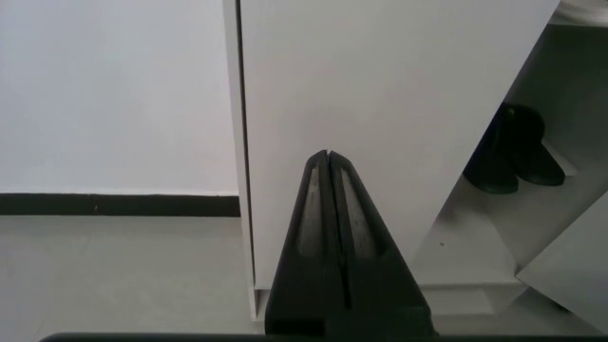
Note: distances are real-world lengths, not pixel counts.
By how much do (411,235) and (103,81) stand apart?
21.09 inches

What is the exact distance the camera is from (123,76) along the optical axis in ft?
1.668

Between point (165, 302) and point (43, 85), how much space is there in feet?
1.413

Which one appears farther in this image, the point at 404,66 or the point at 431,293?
the point at 431,293

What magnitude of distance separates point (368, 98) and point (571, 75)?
0.411 meters

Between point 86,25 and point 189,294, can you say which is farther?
point 189,294

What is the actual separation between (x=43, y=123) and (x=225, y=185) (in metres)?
0.342

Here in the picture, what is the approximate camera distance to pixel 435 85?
256mm

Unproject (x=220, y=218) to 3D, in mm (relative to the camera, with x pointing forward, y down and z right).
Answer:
(718, 101, -189)

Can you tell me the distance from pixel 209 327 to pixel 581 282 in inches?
23.73

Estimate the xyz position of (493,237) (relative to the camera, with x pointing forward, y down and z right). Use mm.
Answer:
(598, 122, 368)

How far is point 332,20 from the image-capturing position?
0.703ft

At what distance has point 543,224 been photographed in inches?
19.67

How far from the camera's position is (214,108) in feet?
1.811

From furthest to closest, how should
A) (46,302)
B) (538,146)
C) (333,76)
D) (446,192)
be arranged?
(46,302), (538,146), (446,192), (333,76)

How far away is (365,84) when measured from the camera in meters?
0.249

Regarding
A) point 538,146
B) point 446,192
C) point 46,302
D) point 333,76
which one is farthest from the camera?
point 46,302

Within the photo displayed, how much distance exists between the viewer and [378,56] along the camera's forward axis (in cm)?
23.5

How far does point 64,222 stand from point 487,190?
0.820m

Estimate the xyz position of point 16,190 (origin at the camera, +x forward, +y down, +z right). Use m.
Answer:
(0.653, 0.035, -0.603)

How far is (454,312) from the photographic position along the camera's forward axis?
61.2 cm

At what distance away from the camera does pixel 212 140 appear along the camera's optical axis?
596 millimetres
